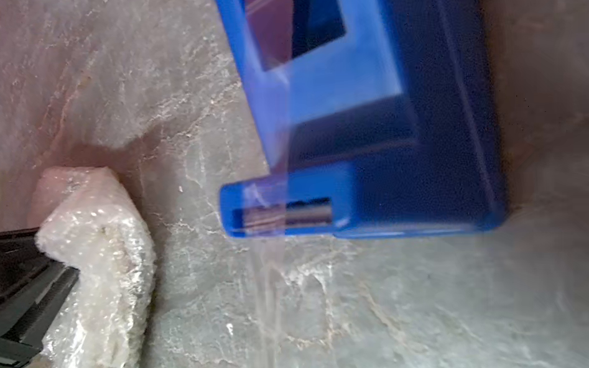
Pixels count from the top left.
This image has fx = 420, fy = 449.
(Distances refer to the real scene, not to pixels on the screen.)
### Determine the distance from point (137,314) to point (578,207). No need to be exact.
About 9 inches

### Range to point (31,305)? No need to be exact.
About 10 inches

### So is point (496,147) further from the camera than 2 inches, would you say? Return a boolean.
True

### Report the point-to-point distance between point (496,147) and point (445,83). No need to be exact.
About 1 inch

### How much is the distance from point (433,174) to point (270,318)? No need to be exact.
About 5 inches

### Could you estimate how far point (578,207) is from the camera? No need to be exact.
About 5 inches

